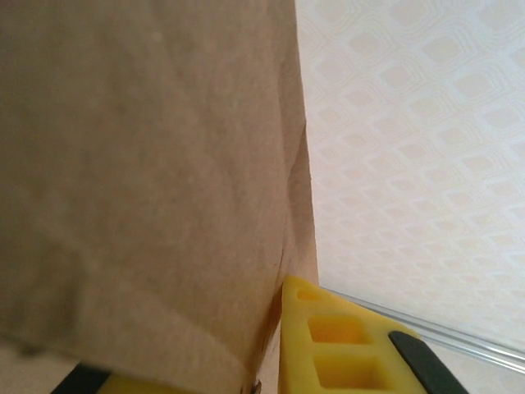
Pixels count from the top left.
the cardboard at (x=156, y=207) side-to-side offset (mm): 19 to the left
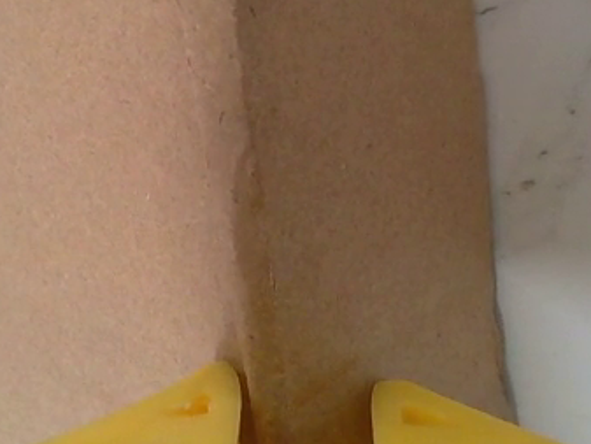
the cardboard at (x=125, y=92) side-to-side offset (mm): 24 to the left
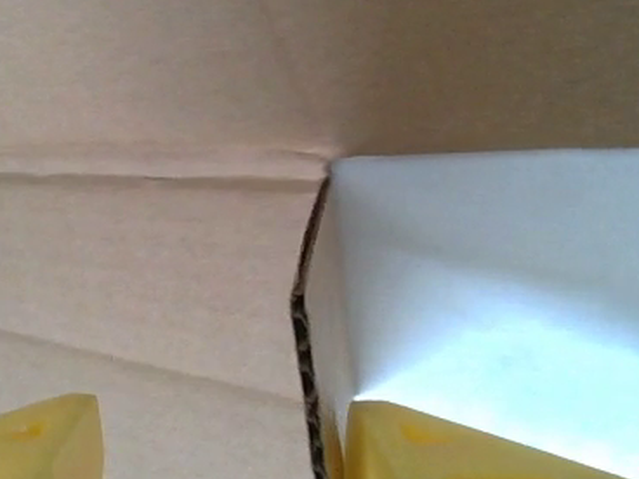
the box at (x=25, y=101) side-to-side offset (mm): 47 to the left
